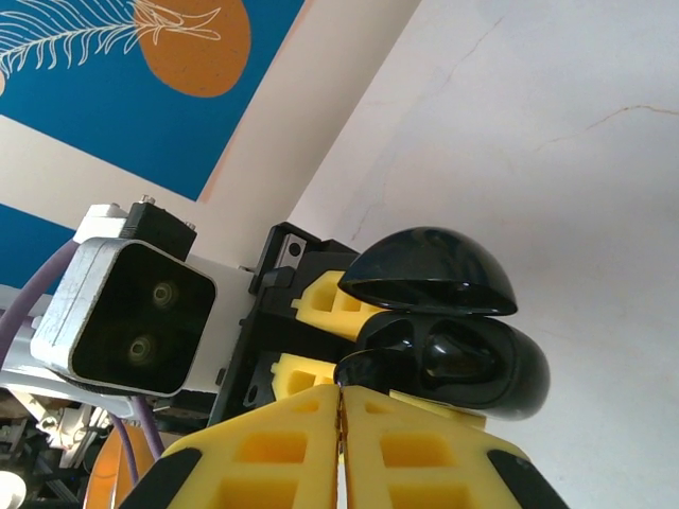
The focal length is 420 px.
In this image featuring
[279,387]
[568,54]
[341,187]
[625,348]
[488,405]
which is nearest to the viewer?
[488,405]

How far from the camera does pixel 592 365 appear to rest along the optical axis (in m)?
0.246

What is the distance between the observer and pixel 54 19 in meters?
0.526

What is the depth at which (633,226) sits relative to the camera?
0.256m

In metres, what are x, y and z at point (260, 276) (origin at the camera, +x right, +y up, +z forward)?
(-0.032, -0.010, 0.179)

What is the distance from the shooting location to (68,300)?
0.390 feet

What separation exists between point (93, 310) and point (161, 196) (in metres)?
0.602

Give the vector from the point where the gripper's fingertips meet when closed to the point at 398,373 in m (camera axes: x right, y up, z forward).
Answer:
(0.013, 0.005, 0.005)

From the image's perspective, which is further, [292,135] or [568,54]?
[292,135]

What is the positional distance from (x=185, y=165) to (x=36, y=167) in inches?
7.96

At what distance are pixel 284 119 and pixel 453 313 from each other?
0.638 m

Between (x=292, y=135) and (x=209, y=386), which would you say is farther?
(x=292, y=135)

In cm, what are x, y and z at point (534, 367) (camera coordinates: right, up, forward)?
(4.2, -2.4, 8.7)

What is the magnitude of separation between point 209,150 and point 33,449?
1300 millimetres

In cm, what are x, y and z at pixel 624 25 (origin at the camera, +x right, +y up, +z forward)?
(22.0, 17.4, 31.5)

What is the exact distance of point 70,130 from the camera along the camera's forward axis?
584 mm

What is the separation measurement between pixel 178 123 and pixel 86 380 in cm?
59.0

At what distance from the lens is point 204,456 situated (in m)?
0.061

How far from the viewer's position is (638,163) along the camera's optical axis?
0.269 m

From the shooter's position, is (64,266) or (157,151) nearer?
(64,266)

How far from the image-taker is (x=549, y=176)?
319 millimetres

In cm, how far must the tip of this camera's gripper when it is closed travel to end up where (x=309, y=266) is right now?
6.6

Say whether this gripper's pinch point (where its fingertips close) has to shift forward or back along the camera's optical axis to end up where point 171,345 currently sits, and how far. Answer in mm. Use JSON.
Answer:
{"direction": "forward", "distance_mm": 41}

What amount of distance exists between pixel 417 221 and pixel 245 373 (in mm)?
303

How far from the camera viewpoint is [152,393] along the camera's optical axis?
130 millimetres

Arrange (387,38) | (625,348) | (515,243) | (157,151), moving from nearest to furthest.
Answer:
(625,348), (515,243), (157,151), (387,38)

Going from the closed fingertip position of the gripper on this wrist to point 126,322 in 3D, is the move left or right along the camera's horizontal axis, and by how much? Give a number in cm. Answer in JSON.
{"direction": "left", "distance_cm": 6.3}
